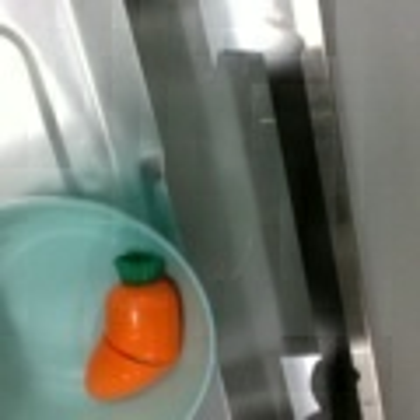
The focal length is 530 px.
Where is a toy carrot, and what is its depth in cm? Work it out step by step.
Location: (141, 341)
Edges: (107, 320), (178, 340)
Size in the image = √((178 - 107)² + (340 - 320)²) = 74 px
Real size ≈ 3.3 cm
Depth = focal length · real size / size in the image = 530 · 3.3 / 74 = 23.6 cm
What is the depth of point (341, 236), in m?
0.291
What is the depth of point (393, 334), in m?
0.319
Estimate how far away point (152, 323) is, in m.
0.239
